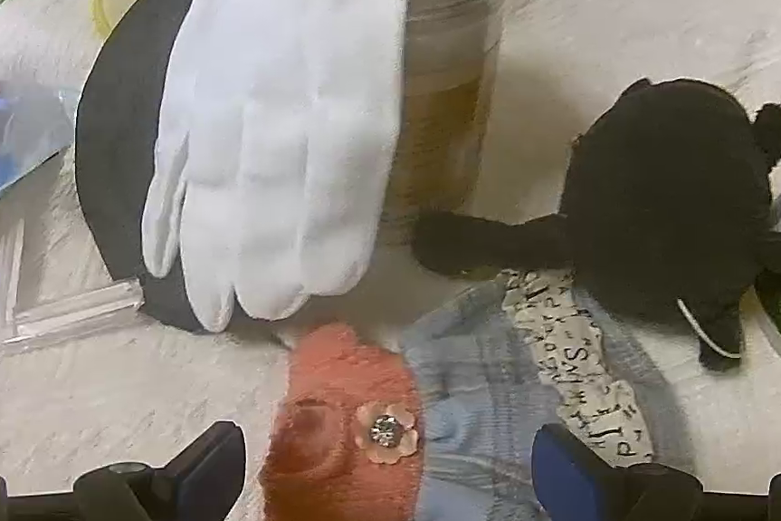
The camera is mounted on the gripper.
Which horizontal direction in the camera image points from the flower button located at (386, 433) toward the black cap located at (125, 136): right or left? Answer in JSON.
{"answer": "left"}
If every pixel's x is replaced by image width minus x, does the black cap located at (125, 136) then sit to the left or right of the white glove located at (296, 62)? Answer in JSON.
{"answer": "right"}
If only the right half of the picture were kept, would the black plush toy located at (659, 189) be cropped out? Answer in JSON.
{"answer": "no"}
